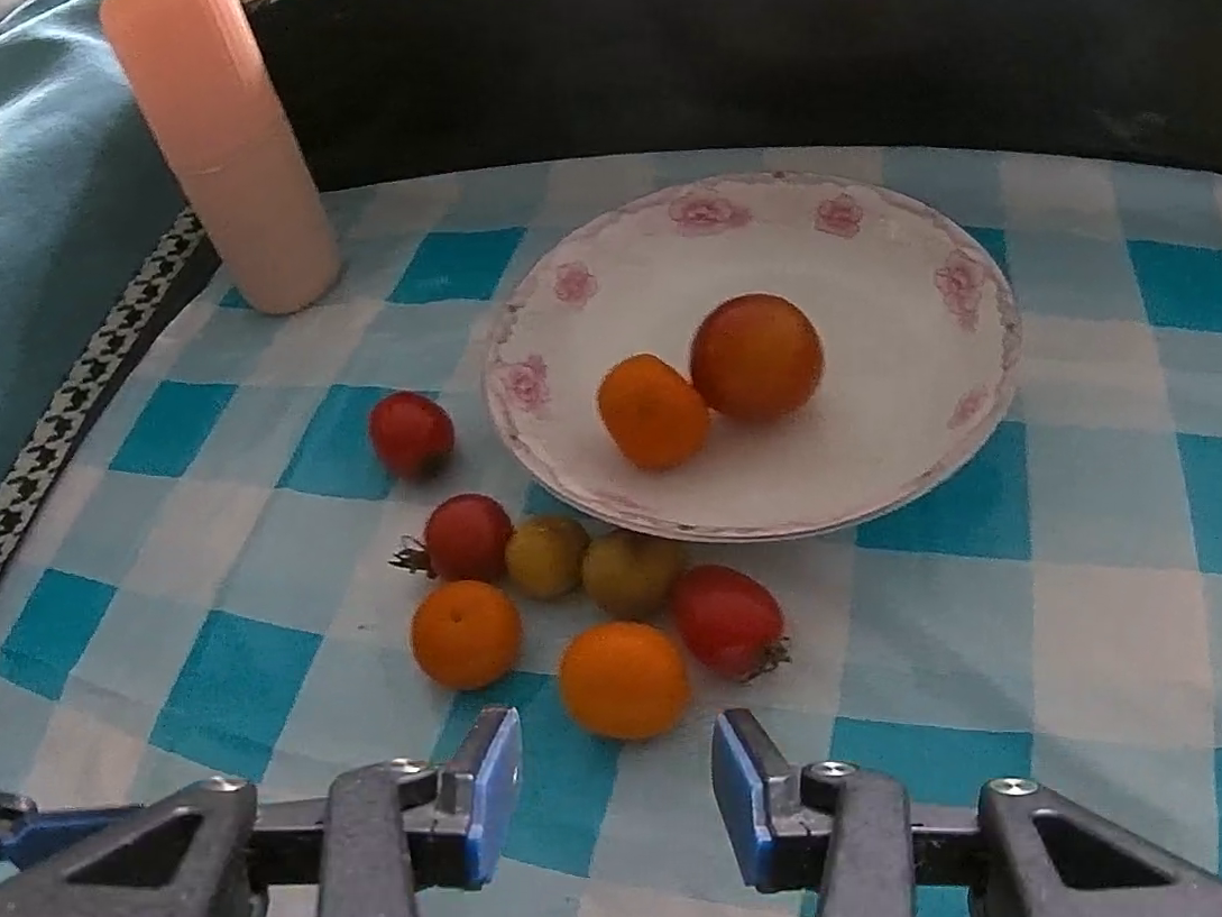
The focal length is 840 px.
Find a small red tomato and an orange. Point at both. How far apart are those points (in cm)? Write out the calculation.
Small red tomato: pixel (729, 623), depth ≈ 22.2 cm
Orange: pixel (623, 678), depth ≈ 21.5 cm
Gap in the image plane ≈ 3.2 cm
Depth gap = 22.2 − 21.5 = 0.7 cm
Straight-line distance = √(gap in the image plane² + depth gap²) = √(3.2² + 0.7²) = 3.3 cm
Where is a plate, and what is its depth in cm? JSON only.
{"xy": [917, 313], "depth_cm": 28.5}
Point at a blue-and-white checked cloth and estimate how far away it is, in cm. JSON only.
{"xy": [1184, 603], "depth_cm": 20.8}
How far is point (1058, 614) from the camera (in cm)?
21.9
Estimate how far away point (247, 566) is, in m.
0.30
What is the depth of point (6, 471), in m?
0.32
